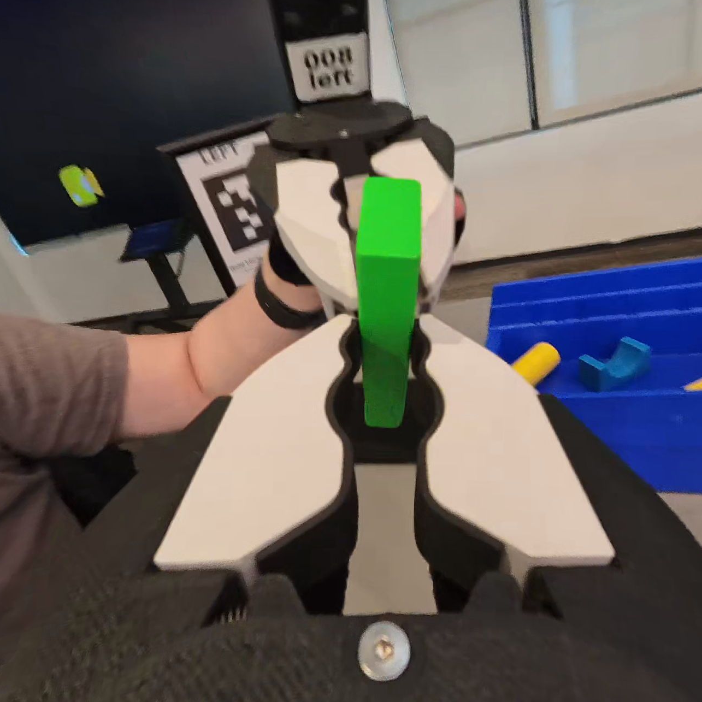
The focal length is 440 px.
Query: What is the distance between the camera and point column 284, row 254 in millimeters?
Result: 250
Query: Do you think point column 566, row 554 or point column 111, row 335 is closer to the camera?
Result: point column 566, row 554
Query: What's the depth of point column 688, row 415 in this frame in millimeters?
Result: 260
Query: i need the depth for point column 61, row 45
Answer in millimeters.
Result: 1572
Query: What depth does the camera see point column 179, row 354 at in millimeters?
Result: 442
